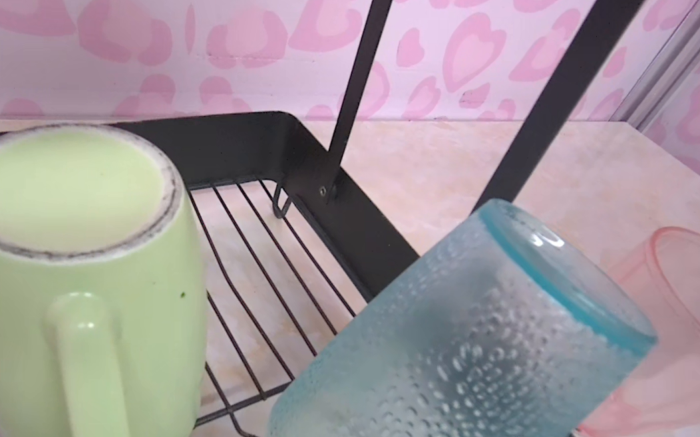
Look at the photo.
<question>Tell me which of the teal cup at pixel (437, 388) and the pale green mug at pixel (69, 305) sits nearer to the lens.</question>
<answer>The pale green mug</answer>
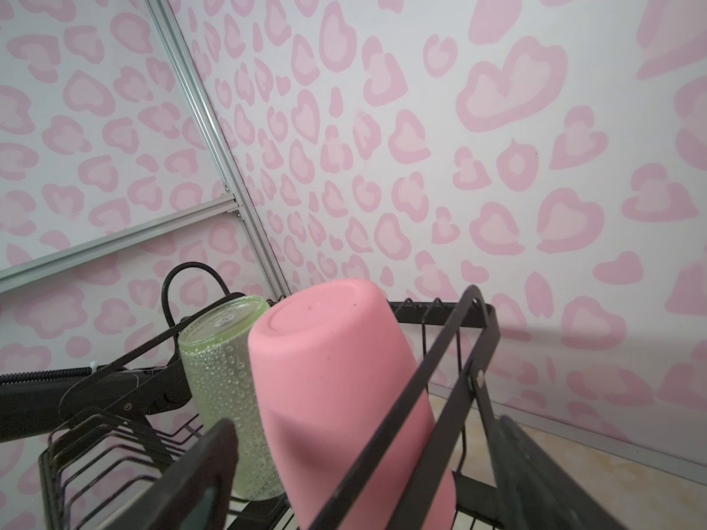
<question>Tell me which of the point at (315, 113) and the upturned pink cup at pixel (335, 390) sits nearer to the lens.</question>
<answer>The upturned pink cup at pixel (335, 390)</answer>
